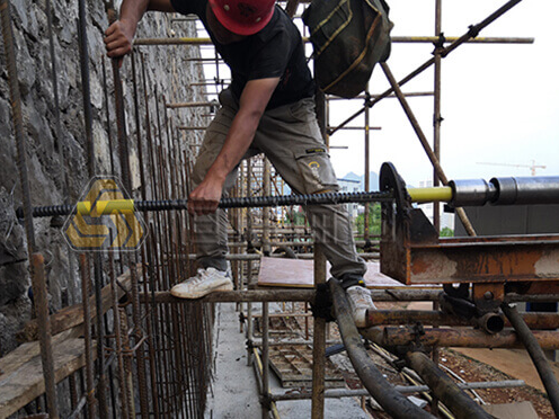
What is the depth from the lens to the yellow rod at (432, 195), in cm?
142.8
